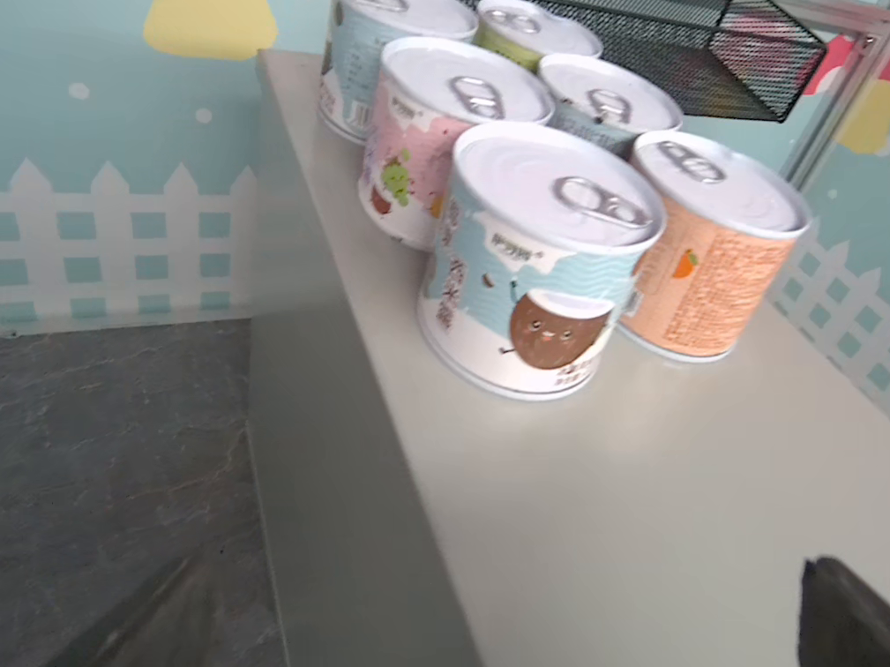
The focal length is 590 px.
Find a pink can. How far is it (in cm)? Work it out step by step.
Position in the image: (448, 87)
Edges: (360, 200), (494, 53)
Apparent span = sqrt((494 - 360)^2 + (200 - 53)^2) = 199 px
Physical span: about 8.8 cm
Distance from the camera = focal length * physical span / apparent span = 590 * 8.8 / 199 = 26.1 cm
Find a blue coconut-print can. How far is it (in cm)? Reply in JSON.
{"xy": [383, 11], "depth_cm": 28.8}
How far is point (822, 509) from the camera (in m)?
0.207
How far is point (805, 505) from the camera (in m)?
0.205
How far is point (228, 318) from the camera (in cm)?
67.2
